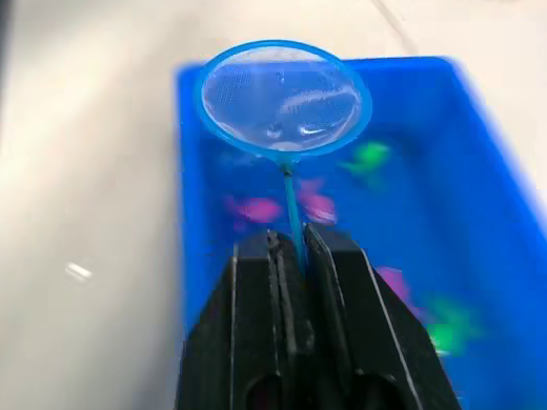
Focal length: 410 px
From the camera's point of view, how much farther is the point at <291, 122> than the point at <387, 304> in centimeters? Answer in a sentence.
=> Depth difference is 11.0 cm.
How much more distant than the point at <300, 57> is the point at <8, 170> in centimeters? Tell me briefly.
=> Just about 11.2 cm.
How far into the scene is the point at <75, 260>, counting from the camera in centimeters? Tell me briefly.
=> 27.2 cm, roughly.
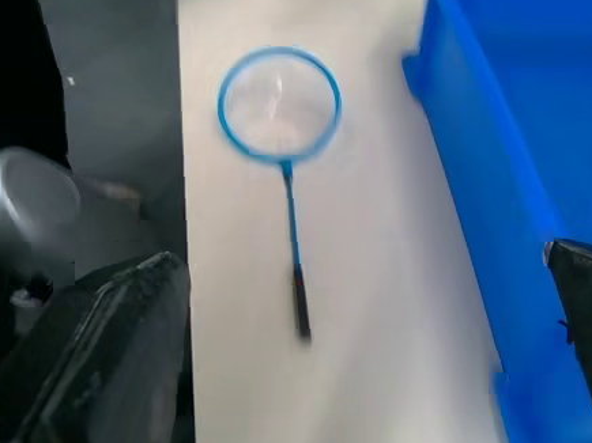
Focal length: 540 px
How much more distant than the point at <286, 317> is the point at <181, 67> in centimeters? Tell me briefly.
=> Just about 12.0 cm.
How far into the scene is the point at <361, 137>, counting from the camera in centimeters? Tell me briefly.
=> 32.6 cm, roughly.
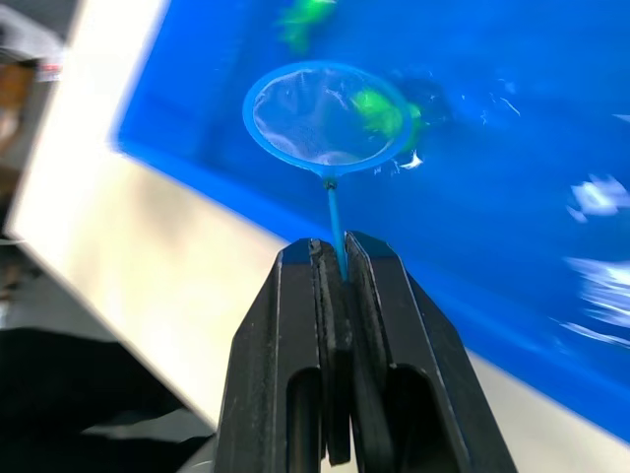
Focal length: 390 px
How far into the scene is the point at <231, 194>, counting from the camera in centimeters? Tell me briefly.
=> 18.7 cm, roughly.
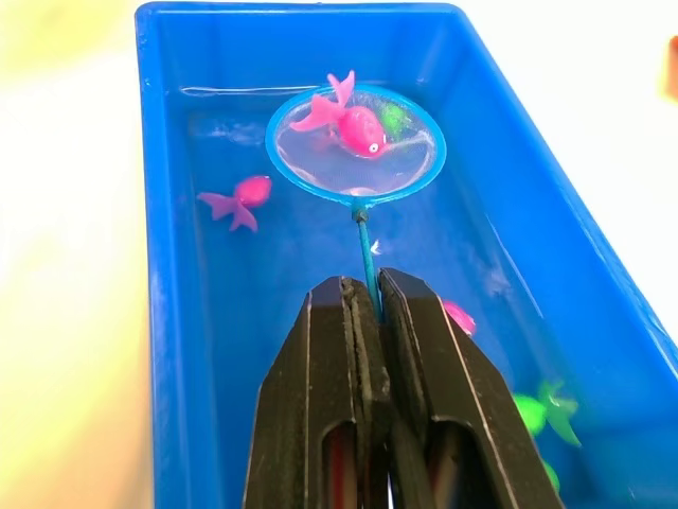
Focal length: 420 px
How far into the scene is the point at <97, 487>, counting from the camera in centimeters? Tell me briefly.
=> 17.2 cm, roughly.
